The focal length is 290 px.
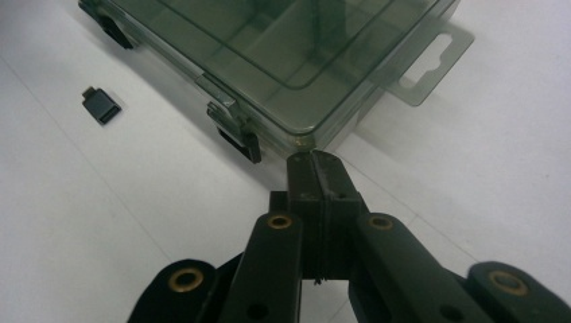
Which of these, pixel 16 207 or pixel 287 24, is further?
pixel 16 207

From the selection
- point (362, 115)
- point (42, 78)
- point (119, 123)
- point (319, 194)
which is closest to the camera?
point (319, 194)

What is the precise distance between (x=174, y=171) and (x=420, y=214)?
0.406ft

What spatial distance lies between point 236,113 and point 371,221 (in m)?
0.07

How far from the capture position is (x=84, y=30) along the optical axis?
202 mm

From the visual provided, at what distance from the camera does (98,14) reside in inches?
6.34

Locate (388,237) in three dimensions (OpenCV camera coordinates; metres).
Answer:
(0.023, 0.017, 0.066)

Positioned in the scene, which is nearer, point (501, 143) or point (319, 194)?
point (319, 194)

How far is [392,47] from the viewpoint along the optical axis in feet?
0.37

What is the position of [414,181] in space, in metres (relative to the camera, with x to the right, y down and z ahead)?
(0.060, 0.009, 0.136)

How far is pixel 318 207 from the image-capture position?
0.251ft

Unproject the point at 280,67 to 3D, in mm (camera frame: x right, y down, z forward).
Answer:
(-2, -47, 149)

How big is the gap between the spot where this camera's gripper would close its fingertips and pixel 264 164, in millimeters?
42

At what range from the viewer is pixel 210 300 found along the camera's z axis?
0.174ft

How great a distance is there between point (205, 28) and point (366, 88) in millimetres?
98

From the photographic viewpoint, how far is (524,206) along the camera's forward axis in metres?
0.13

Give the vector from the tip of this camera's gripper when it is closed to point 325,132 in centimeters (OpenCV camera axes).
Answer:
(0.6, -1.7, -0.5)

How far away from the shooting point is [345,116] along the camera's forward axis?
0.11 meters

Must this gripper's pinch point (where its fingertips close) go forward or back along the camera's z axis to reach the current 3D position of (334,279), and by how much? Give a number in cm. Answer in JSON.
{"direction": "back", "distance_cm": 3.2}

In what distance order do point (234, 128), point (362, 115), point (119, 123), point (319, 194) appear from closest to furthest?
point (319, 194)
point (234, 128)
point (362, 115)
point (119, 123)

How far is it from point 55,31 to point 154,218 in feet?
0.54

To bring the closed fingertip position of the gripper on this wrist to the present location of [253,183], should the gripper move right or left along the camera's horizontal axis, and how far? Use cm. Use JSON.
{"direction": "left", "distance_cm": 2.4}

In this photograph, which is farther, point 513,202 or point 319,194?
point 513,202

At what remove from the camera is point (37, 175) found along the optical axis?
0.547 ft

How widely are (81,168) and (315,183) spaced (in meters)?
0.15

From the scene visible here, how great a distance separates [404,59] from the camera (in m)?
0.12

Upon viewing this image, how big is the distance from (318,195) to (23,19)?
268 millimetres
